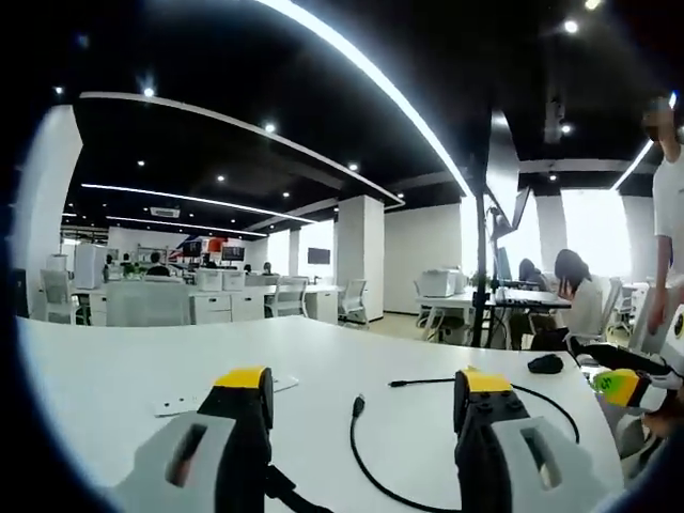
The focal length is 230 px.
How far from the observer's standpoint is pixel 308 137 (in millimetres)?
2851

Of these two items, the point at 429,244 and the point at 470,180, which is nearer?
the point at 470,180

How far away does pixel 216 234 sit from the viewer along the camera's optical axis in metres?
5.644

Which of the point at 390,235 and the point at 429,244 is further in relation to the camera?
the point at 390,235

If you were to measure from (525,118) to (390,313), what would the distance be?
4.887 meters

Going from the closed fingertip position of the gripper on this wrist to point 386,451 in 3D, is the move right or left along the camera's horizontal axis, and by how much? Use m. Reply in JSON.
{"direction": "right", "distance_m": 0.038}

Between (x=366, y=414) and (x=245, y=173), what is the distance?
4407 millimetres

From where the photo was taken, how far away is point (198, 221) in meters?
5.348

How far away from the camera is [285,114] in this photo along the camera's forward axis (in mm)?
2312

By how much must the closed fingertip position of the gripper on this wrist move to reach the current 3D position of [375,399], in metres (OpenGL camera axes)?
(0.034, -0.197, -0.234)

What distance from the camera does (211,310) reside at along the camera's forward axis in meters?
1.842

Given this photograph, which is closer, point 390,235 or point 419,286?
point 419,286

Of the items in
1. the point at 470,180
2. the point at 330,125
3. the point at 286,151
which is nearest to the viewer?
the point at 330,125

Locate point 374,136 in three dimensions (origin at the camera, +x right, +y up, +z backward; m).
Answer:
(0.230, 1.817, -2.866)

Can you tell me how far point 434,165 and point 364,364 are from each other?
3786mm

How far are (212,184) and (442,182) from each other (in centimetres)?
473.5

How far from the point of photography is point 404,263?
17.619 feet

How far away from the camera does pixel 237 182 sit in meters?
3.917

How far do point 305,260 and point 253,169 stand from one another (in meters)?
2.995

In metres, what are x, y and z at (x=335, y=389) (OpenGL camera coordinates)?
(-0.046, -0.247, -0.393)

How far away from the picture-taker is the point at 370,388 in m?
0.403

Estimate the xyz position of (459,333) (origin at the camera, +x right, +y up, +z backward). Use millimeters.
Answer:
(1178, -827, -2373)

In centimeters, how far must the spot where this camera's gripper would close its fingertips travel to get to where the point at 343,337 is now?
69.8

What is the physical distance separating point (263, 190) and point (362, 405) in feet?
16.464

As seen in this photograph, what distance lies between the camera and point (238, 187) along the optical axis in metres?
4.177

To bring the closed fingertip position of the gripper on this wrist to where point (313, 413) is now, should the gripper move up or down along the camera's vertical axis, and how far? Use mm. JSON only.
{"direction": "down", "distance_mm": 193}

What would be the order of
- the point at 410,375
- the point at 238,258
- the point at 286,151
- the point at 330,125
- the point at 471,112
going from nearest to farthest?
1. the point at 410,375
2. the point at 471,112
3. the point at 330,125
4. the point at 286,151
5. the point at 238,258
